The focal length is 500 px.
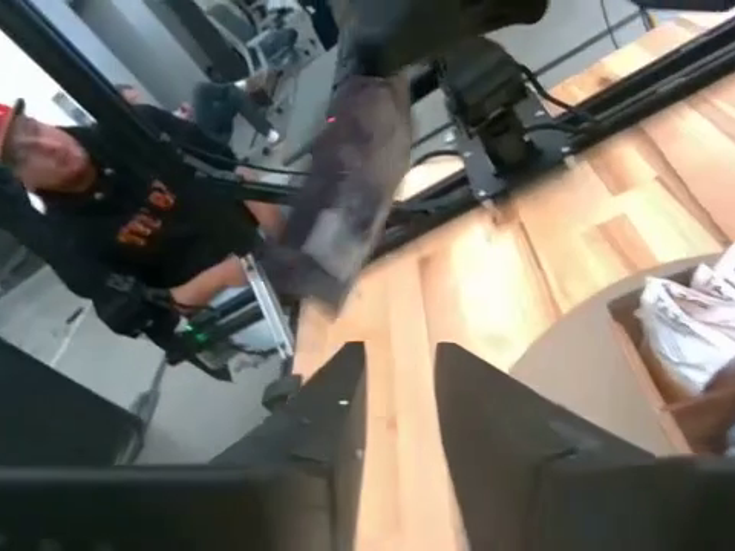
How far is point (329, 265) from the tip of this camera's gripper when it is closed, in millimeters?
30

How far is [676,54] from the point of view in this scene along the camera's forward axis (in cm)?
58.9

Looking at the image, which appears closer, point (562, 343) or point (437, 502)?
point (437, 502)

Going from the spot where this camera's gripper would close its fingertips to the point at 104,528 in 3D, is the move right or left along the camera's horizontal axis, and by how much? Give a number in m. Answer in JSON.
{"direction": "left", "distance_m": 0.027}

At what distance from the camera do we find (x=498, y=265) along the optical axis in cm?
55.9

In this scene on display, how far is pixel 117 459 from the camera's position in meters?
2.356

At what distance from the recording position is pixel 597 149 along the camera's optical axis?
23.21 inches

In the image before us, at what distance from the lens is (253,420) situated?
2.006m

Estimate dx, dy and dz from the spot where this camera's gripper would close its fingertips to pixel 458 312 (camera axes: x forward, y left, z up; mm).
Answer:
(435, -91, -22)

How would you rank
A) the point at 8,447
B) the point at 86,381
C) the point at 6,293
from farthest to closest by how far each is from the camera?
the point at 6,293 > the point at 86,381 > the point at 8,447

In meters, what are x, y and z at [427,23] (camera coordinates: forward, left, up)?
(0.127, -0.015, 0.064)

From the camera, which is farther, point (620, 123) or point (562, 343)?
point (620, 123)

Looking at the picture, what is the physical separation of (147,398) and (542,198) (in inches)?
103.75

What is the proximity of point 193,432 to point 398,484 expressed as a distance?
79.08 inches

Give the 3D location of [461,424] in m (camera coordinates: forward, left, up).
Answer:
(0.089, -0.017, -0.027)

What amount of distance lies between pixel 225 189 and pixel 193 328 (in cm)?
30.8

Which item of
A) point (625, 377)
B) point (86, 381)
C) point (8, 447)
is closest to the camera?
point (625, 377)

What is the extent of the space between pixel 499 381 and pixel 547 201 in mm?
541

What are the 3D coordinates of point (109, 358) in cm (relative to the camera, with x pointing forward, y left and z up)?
(338.1, 178.6, -57.8)

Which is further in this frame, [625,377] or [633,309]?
[625,377]

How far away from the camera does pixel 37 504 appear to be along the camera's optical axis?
3.4 cm

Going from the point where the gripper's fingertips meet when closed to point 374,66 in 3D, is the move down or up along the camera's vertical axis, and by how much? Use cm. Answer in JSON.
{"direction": "up", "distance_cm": 7.2}

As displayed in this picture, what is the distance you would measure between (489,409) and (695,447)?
12.39 inches

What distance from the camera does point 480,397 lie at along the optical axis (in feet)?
0.263

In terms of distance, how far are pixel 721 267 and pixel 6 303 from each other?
552.0cm

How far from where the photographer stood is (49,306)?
455.4cm

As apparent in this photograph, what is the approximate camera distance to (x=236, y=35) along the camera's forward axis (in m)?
4.719
